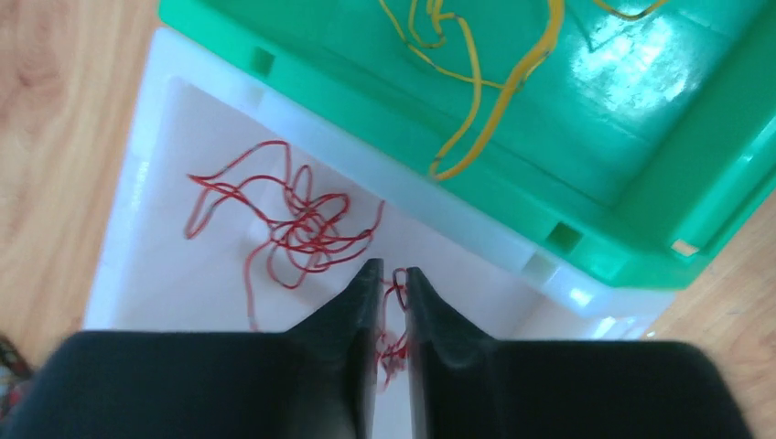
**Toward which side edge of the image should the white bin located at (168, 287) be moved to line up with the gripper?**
right

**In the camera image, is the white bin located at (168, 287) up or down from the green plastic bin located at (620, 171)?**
down

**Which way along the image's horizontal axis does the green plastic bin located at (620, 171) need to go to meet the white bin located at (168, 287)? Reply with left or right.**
left

